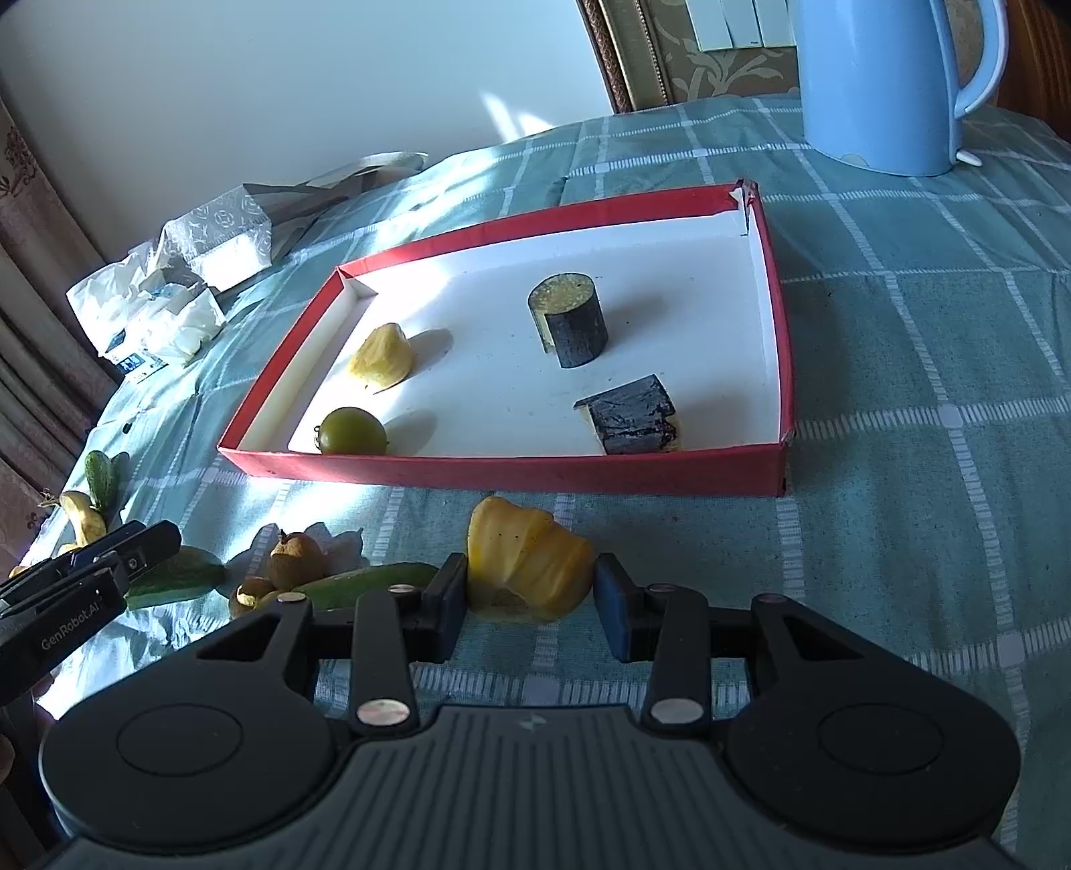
[request] depth from camera for the blue kettle
Options: 24.3 centimetres | 40.8 centimetres
[reply] 24.3 centimetres
[request] Judging by the image, how wide do you think the yellow fruit near (381, 363) is?
Options: 1.9 centimetres | 3.7 centimetres
[reply] 3.7 centimetres
[request] Determine whether the small cucumber near (340, 590) or the yellow fruit near (381, 363) is closer to the camera.
Options: the yellow fruit | the small cucumber
[reply] the small cucumber
